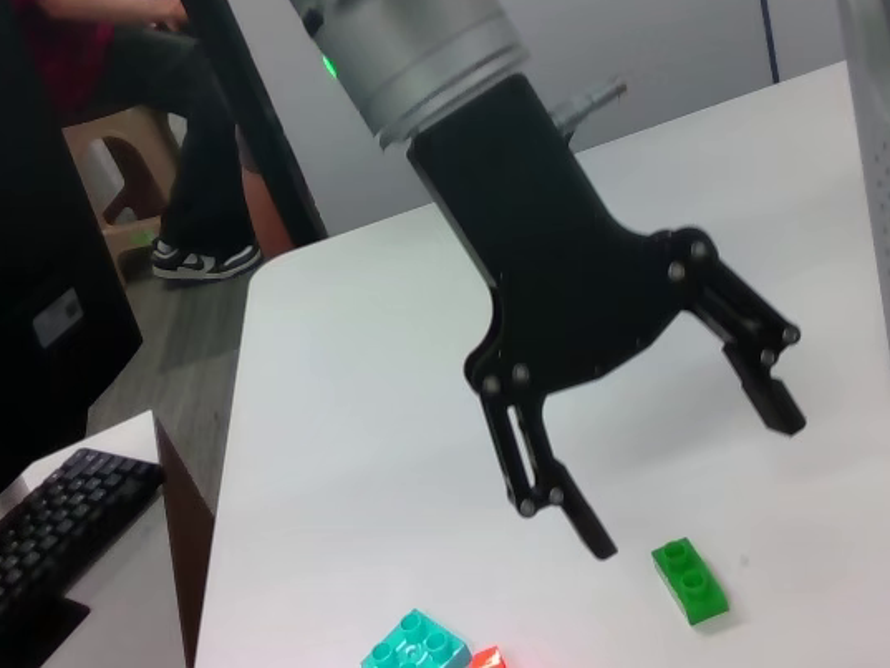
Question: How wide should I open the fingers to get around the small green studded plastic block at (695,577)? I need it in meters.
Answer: Approximately 0.016 meters

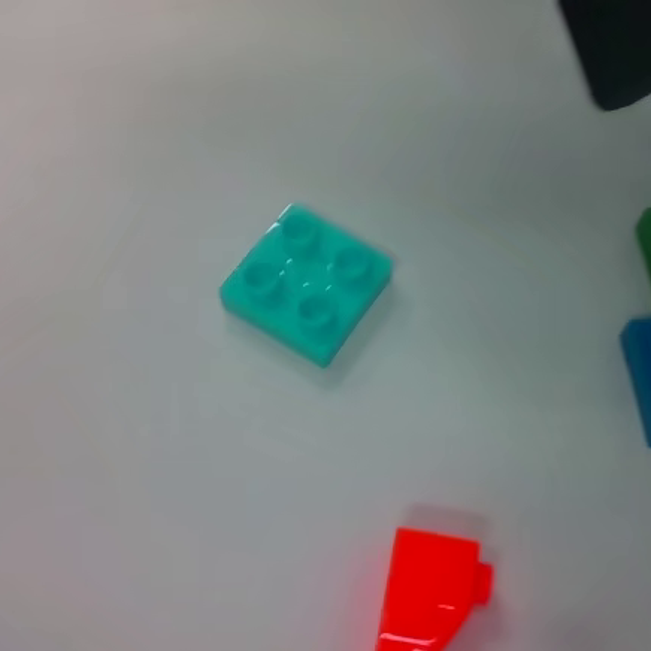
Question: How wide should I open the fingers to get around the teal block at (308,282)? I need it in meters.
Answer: Approximately 0.032 meters

